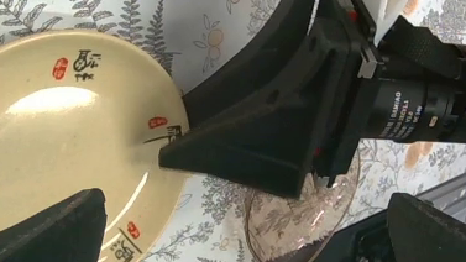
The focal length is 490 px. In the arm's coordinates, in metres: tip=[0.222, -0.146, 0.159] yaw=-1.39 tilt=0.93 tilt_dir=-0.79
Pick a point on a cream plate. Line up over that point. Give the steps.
Cream plate: pixel (63, 113)
Going straight down, the gripper lands at: (36, 103)
Error right in the image ≈ 0.013 m
Error up in the image ≈ -0.008 m
Image right, in the arm's axes = (cos(yaw), sin(yaw)) = (cos(-1.39), sin(-1.39)) = (0.180, -0.984)
Image up, in the arm's axes = (-sin(yaw), cos(yaw)) = (0.984, 0.180)
Move = error right × image right + error up × image up = 0.013 × (0.180, -0.984) + (-0.008) × (0.984, 0.180) = (-0.006, -0.014) m
New position = tip + move = (0.222, -0.146) + (-0.006, -0.014) = (0.216, -0.160) m
Length of the move = √((-0.006)² + (-0.014)²) = 0.015 m
Lined up to begin with (within 0.02 m)? 0.015 < 0.02, so yes
